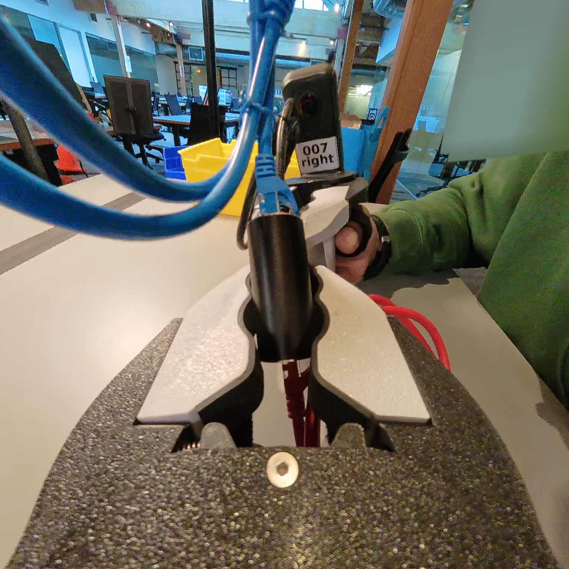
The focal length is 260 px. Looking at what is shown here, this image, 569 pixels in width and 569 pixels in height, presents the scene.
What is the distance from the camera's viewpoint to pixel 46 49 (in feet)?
6.795

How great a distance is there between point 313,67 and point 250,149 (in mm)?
181

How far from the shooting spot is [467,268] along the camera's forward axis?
395 millimetres

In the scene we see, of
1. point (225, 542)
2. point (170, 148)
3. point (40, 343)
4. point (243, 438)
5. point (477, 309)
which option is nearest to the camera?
point (225, 542)

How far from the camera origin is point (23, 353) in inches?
8.38

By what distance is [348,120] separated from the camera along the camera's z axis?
1092mm

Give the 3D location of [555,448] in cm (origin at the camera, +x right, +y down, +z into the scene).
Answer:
(19.6, 11.9, 18.6)

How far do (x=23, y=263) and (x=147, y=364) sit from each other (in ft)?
1.207

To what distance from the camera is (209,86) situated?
134.2cm

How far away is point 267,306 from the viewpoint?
0.092 metres

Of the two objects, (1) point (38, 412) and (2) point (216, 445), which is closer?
(2) point (216, 445)

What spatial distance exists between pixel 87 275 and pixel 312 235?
29.1 centimetres

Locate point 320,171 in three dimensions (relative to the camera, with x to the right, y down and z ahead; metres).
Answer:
(0.037, -0.112, 0.266)

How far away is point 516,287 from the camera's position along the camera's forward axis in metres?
0.280

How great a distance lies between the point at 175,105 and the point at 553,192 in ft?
19.209

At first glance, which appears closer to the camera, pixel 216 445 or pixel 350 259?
pixel 216 445

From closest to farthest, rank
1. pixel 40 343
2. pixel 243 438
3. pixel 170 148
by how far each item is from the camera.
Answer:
pixel 243 438 < pixel 40 343 < pixel 170 148

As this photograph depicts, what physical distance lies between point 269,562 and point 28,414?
8.71 inches

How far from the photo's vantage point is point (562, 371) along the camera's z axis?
0.729 feet

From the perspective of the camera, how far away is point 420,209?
34.9 cm

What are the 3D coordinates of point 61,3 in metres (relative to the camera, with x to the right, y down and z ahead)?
(-4.141, -5.215, 5.019)

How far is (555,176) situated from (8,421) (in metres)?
0.478

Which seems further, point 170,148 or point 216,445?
point 170,148
